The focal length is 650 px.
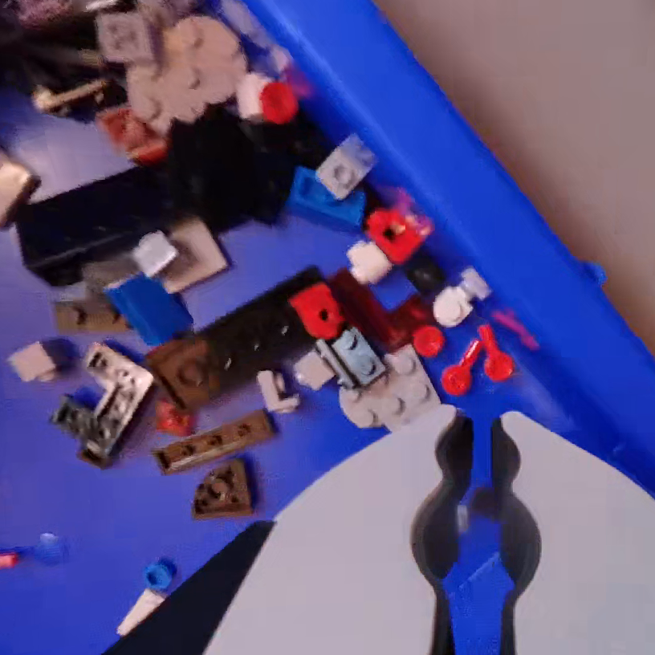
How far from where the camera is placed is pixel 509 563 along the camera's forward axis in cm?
9.6

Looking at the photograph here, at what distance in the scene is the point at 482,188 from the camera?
12.3 centimetres

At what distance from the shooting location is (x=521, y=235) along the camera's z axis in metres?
0.123

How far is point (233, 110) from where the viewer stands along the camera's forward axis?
0.173 metres

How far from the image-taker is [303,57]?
124 millimetres

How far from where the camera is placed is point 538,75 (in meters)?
0.166

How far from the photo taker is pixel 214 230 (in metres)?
0.177

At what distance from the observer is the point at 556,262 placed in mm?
122

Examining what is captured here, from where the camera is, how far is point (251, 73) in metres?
0.167
